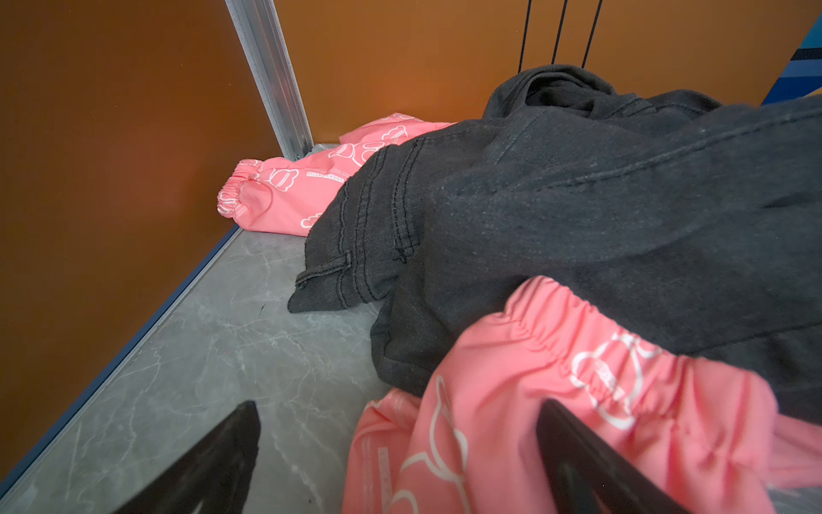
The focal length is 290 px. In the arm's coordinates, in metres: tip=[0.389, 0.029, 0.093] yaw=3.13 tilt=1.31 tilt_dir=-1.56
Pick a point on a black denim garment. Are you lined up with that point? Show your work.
Black denim garment: at (578, 231)
Going straight down, the gripper lands at: (414, 485)
Error right in the picture ≈ 0.075 m
Error up in the picture ≈ 0.056 m
Picture right, in the arm's axes = (cos(yaw), sin(yaw)) = (cos(3.13), sin(3.13)) = (-1.000, 0.012)
Picture up, in the arm's axes = (-sin(yaw), cos(yaw)) = (-0.012, -1.000)
Move = error right × picture right + error up × picture up = 0.075 × (-1.000, 0.012) + 0.056 × (-0.012, -1.000) = (-0.076, -0.055) m
Target = tip + move = (0.389, 0.029) + (-0.076, -0.055) = (0.313, -0.026) m
Distance to move = √((-0.076)² + (-0.055)²) = 0.094 m
Lined up (within 0.02 m)? 0.094 ≥ 0.02, so no
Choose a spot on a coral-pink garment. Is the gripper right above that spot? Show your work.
Coral-pink garment: at (502, 396)
Going straight down, the gripper lands at: (414, 485)
Error right in the picture ≈ 0.034 m
Error up in the picture ≈ 0.004 m
Picture right, in the arm's axes = (cos(yaw), sin(yaw)) = (cos(3.13), sin(3.13)) = (-1.000, 0.012)
Picture up, in the arm's axes = (-sin(yaw), cos(yaw)) = (-0.012, -1.000)
Move = error right × picture right + error up × picture up = 0.034 × (-1.000, 0.012) + 0.004 × (-0.012, -1.000) = (-0.034, -0.004) m
Target = tip + move = (0.389, 0.029) + (-0.034, -0.004) = (0.355, 0.025) m
Distance to move = √((-0.034)² + (-0.004)²) = 0.034 m
Lined up (within 0.02 m)? 0.034 ≥ 0.02, so no
